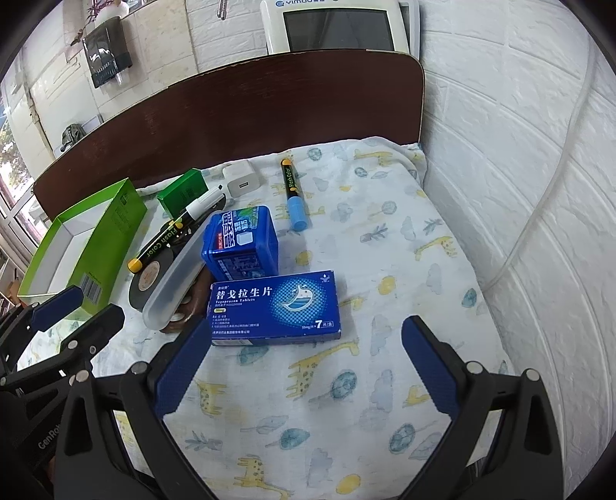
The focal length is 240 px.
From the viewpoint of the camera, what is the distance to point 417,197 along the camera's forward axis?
24.1 centimetres

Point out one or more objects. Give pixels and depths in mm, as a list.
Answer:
- charger (241, 179): 262 mm

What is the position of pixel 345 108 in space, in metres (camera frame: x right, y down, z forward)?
(0.043, -0.179, 0.252)

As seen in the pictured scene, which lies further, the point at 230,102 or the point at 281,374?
the point at 230,102

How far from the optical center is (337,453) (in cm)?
10.7

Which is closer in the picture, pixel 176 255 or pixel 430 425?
pixel 430 425

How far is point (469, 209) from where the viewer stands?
0.810 ft

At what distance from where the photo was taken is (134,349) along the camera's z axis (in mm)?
157

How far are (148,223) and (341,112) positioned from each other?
29.3cm

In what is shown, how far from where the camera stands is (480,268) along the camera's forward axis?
240 mm

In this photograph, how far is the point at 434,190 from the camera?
0.322 metres

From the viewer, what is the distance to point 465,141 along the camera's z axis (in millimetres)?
220

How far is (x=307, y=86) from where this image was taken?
0.748 feet

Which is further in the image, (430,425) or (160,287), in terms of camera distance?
(160,287)

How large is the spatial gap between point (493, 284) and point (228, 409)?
0.966 ft

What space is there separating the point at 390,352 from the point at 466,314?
0.071 meters

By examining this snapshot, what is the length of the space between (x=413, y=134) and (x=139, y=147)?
39.3cm

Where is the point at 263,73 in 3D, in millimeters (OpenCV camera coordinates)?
(-54, -206, 210)
